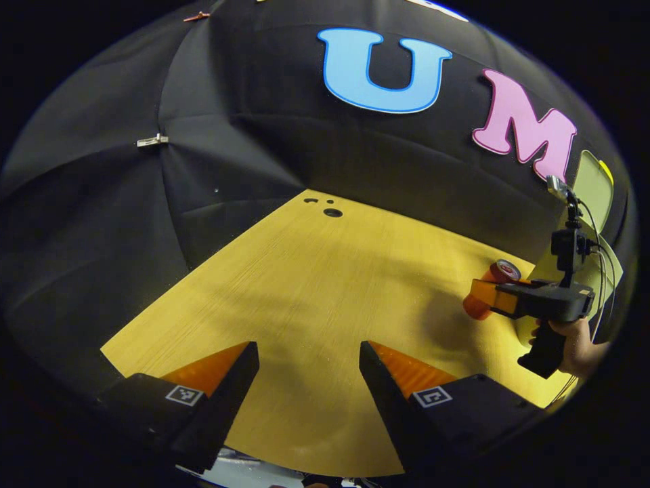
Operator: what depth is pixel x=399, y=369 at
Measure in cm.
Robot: ~10.1 centimeters.
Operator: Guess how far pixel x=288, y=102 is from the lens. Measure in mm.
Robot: ~495 millimeters.
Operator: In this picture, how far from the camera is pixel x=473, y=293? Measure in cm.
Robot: ~30.0 centimeters.
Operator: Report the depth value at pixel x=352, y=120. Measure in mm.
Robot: ~492 millimeters.
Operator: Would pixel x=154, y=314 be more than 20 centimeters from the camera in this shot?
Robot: Yes.
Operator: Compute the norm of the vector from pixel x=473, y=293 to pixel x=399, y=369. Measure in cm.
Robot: ~29.0 centimeters.
